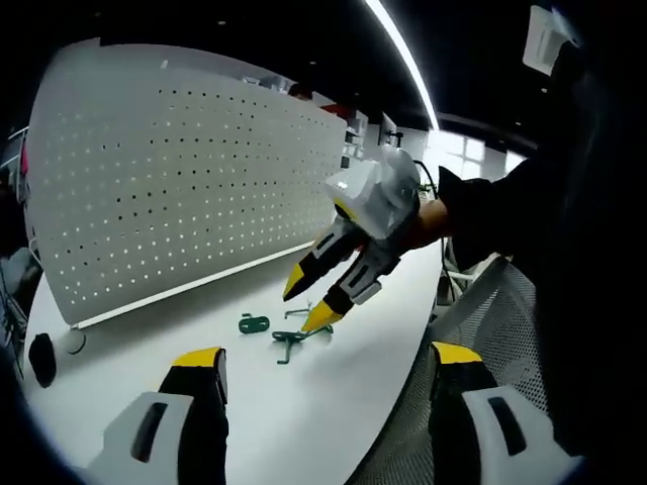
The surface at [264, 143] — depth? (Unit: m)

around 0.363 metres

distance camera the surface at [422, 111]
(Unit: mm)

around 3850 millimetres

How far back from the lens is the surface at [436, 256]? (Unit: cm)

around 69.1 centimetres

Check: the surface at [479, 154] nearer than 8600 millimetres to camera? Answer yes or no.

yes

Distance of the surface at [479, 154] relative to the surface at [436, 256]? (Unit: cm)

around 520.4 centimetres

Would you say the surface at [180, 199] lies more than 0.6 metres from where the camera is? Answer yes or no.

no

